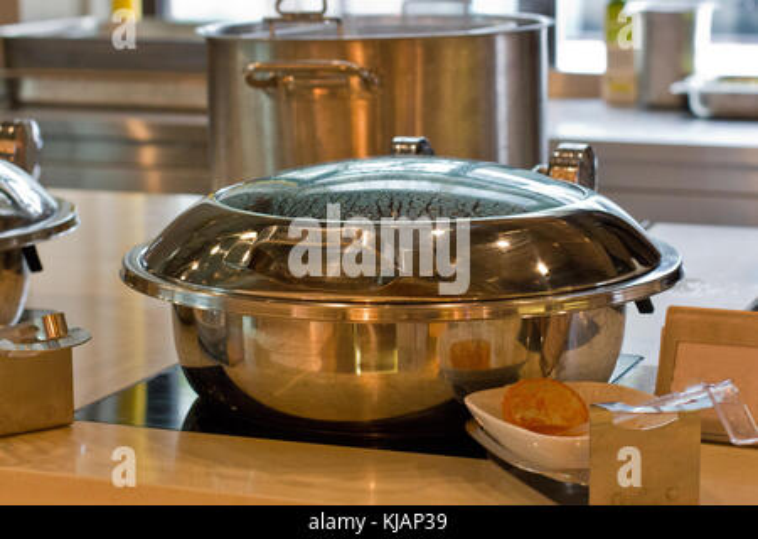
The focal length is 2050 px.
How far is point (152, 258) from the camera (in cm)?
158.8
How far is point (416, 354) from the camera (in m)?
1.482
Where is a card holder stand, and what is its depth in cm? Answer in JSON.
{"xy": [644, 458], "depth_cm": 137.5}
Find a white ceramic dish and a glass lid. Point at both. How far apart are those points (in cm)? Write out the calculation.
White ceramic dish: at (546, 443), depth ≈ 141.9 cm
Glass lid: at (398, 238), depth ≈ 147.6 cm
Gap in the image plane ≈ 17.6 cm
Depth gap = 147.6 - 141.9 = 5.7 cm
Distance = sqrt(gap in the image plane^2 + depth gap^2) = sqrt(17.6^2 + 5.7^2) = 18.5 cm
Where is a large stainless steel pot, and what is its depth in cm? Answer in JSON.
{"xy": [400, 310], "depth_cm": 145.1}
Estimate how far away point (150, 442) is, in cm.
154.7
